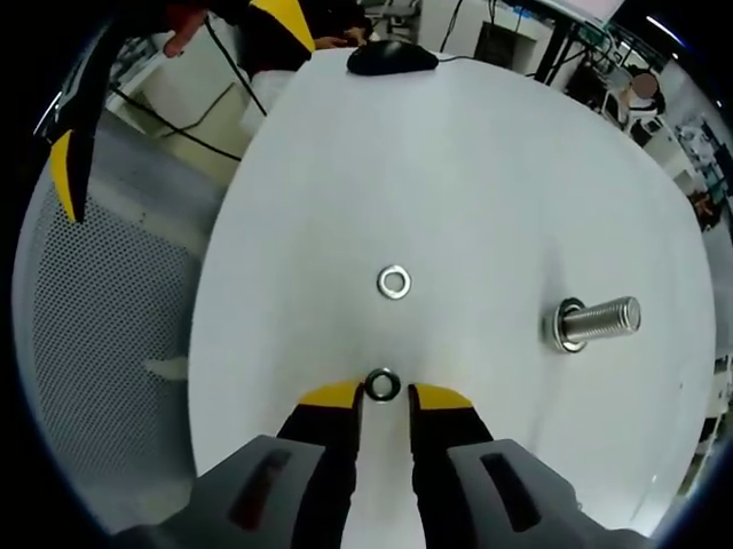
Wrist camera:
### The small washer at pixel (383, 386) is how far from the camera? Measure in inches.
4.9 inches from the camera.

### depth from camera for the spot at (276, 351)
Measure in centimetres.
Looks like 12.9 centimetres.

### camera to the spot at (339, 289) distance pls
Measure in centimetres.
About 13.8 centimetres from the camera.

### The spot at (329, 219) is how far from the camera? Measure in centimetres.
About 15.1 centimetres from the camera.

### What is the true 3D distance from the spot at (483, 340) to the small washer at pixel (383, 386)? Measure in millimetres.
About 64 millimetres, straight-line.

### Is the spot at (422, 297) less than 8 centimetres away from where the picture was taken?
No

